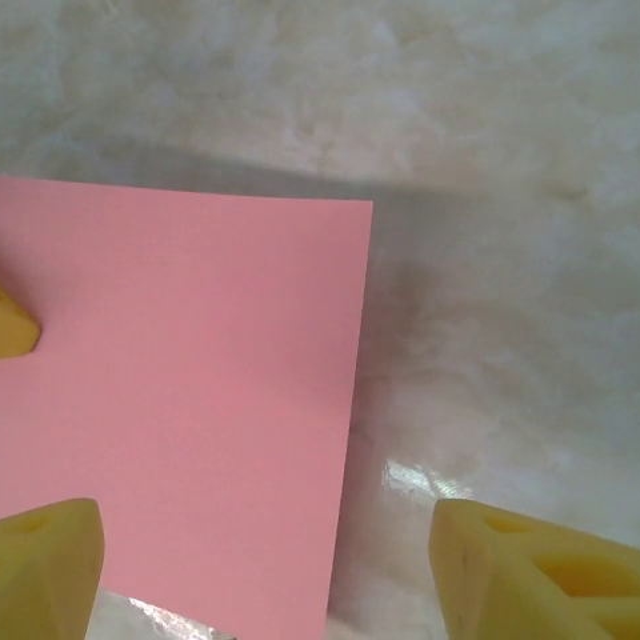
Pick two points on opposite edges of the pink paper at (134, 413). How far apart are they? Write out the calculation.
True size ~ 17.2 cm
Endpoints: (122, 592), (150, 191)
Size in pixels = sqrt((150 - 122)**2 + (592 - 191)**2) = 402 px
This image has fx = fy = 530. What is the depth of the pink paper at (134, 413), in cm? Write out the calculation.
Depth = focal length * true size / size in pixels = 530 * 17.2 / 402 = 22.7 cm
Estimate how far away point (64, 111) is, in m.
0.424
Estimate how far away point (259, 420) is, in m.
0.203
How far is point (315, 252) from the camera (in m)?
0.190
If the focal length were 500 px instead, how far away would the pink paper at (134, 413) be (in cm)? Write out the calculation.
Depth = focal length * true size / size in pixels = 500 * 17.2 / 402 = 21.4 cm
